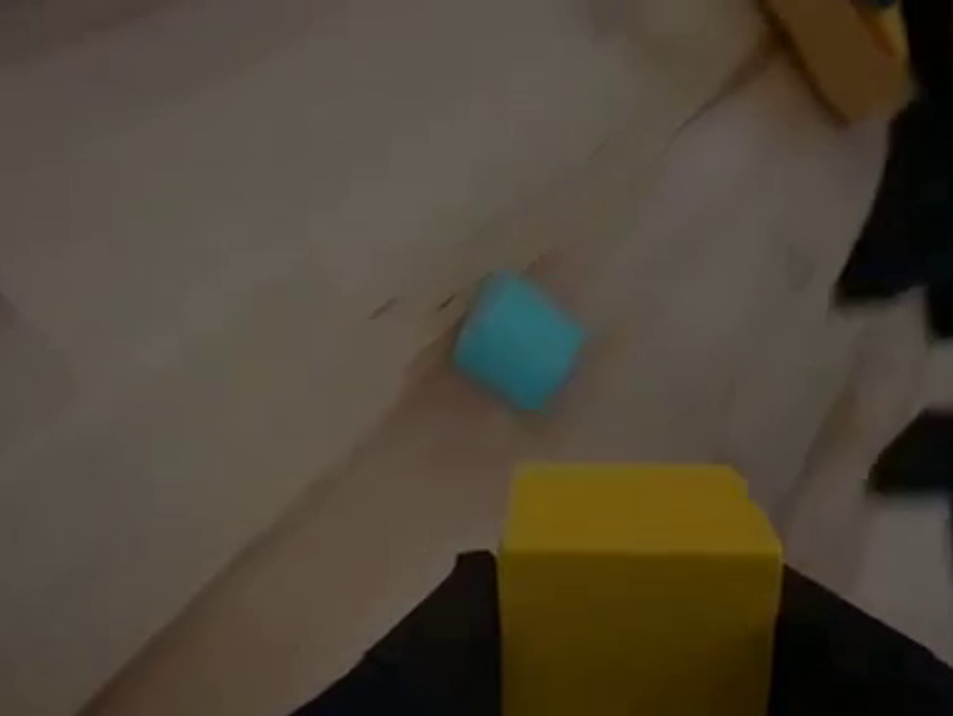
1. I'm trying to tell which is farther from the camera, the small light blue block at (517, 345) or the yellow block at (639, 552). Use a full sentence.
Of the two, the small light blue block at (517, 345) and the yellow block at (639, 552), the farther is the small light blue block.
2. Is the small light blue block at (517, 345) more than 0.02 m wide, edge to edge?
yep
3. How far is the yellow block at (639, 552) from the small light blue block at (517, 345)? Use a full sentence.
The distance of the yellow block at (639, 552) from the small light blue block at (517, 345) is about 0.154 m.
